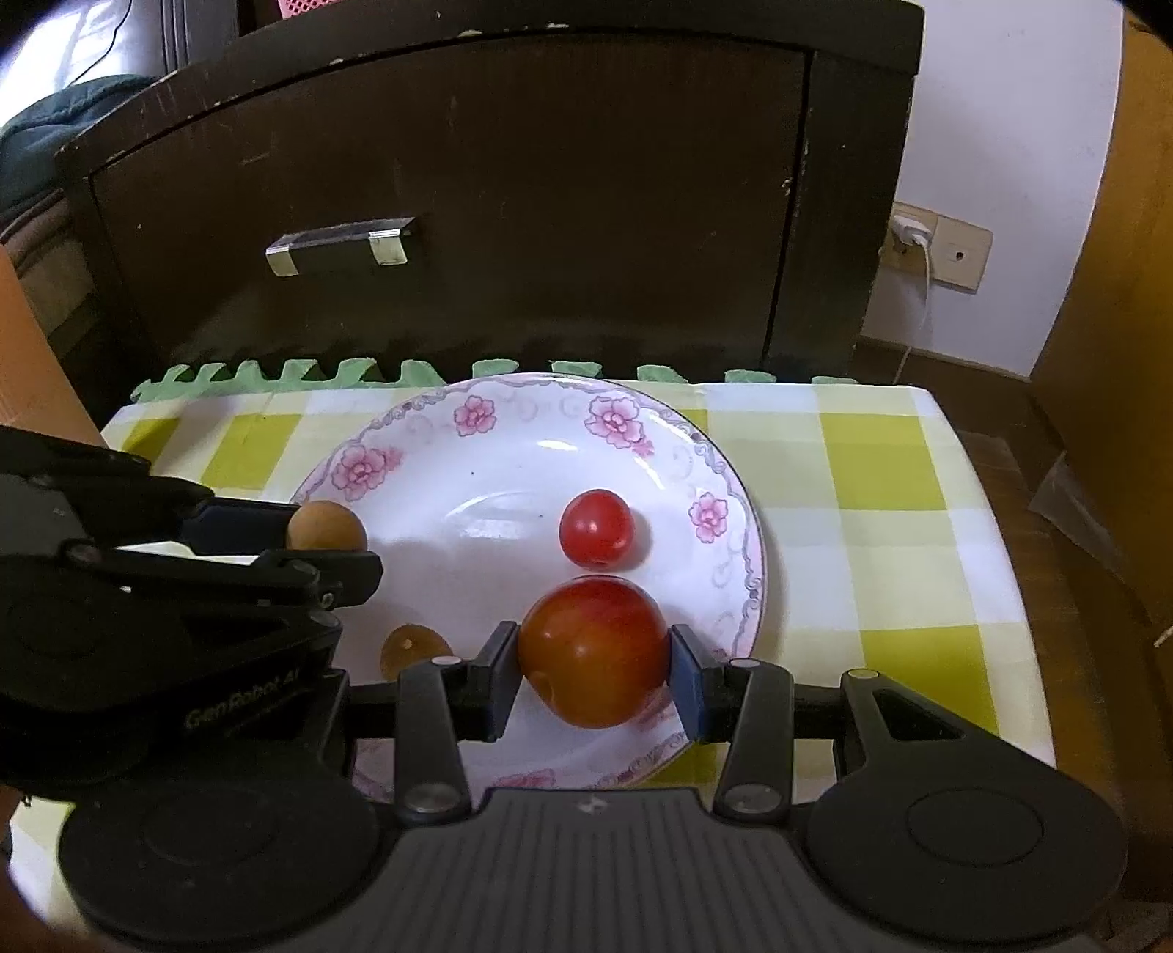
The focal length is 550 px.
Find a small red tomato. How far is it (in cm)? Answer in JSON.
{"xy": [596, 531], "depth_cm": 19.4}
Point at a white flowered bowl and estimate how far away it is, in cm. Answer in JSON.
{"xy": [462, 481], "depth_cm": 23.6}
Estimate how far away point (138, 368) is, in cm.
34.0
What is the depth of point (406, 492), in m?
0.231
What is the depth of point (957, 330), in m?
0.601
